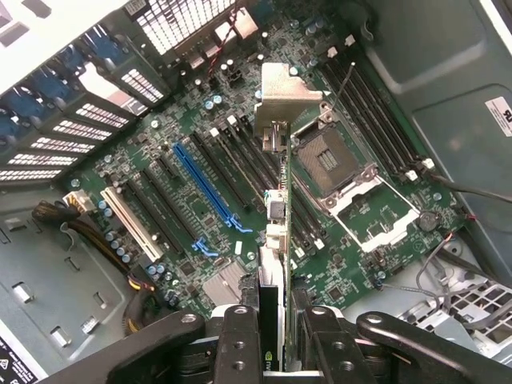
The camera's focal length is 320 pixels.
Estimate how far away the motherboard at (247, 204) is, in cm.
32.5
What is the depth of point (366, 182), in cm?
31.8
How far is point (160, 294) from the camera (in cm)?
31.5
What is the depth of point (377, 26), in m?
0.280
